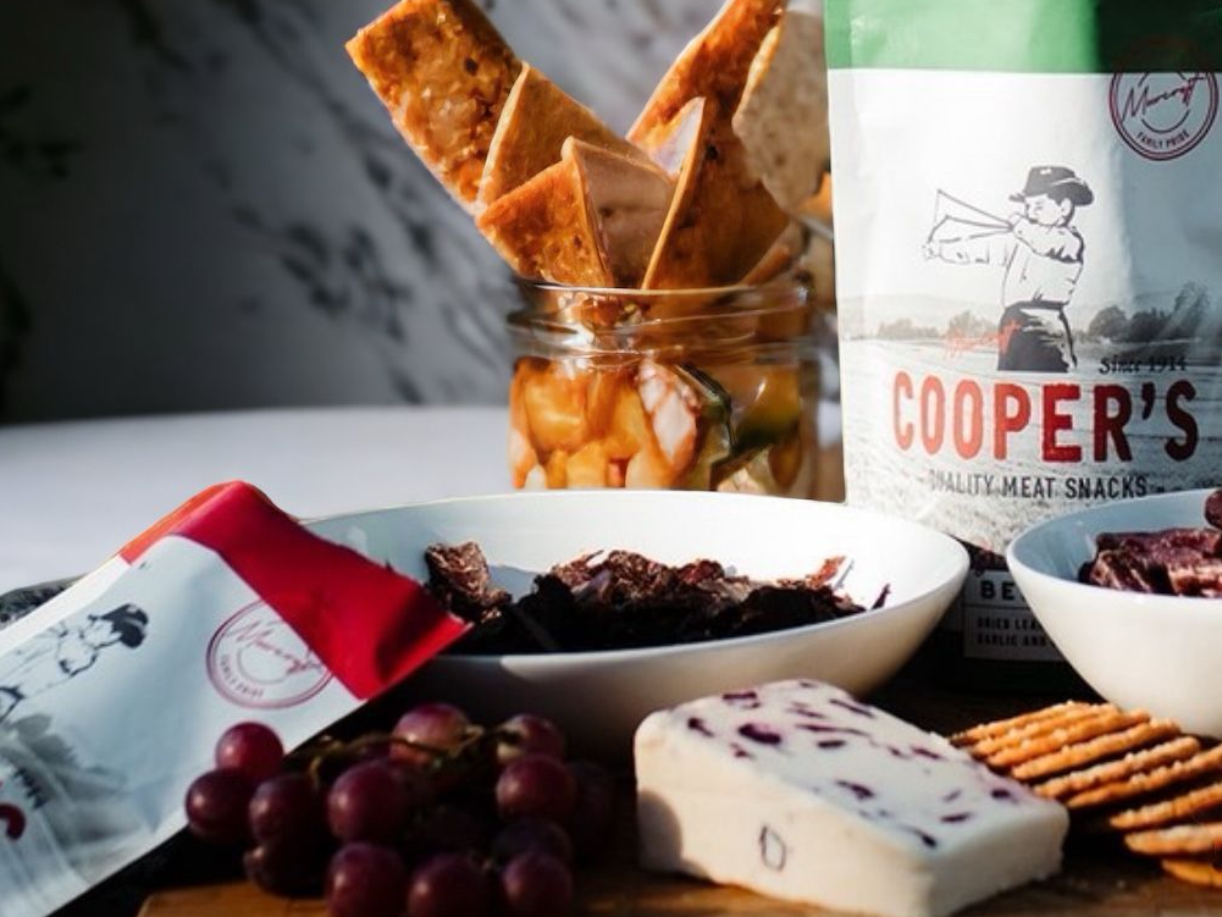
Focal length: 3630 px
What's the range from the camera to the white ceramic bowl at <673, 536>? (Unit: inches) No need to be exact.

41 inches

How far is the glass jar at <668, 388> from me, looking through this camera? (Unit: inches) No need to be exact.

45 inches

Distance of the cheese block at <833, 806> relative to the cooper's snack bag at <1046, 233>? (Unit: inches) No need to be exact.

9 inches

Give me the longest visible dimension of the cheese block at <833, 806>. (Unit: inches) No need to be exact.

4 inches

